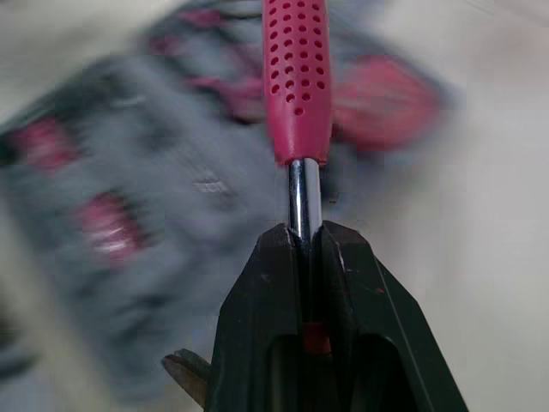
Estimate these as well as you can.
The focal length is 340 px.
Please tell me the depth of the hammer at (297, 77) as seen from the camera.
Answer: About 0.103 meters.
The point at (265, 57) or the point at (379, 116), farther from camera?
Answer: The point at (379, 116).
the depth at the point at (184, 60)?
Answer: About 0.231 meters.
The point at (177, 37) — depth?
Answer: About 0.240 meters.
